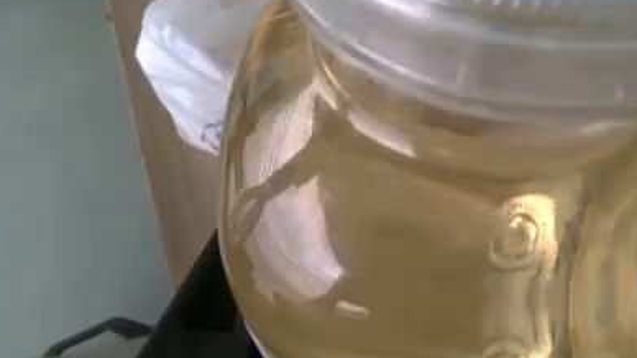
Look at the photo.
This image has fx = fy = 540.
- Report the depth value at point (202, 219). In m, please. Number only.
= 0.5
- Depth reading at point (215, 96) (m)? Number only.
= 0.5
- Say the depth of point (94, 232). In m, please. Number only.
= 1.3
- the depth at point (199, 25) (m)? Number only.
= 0.5
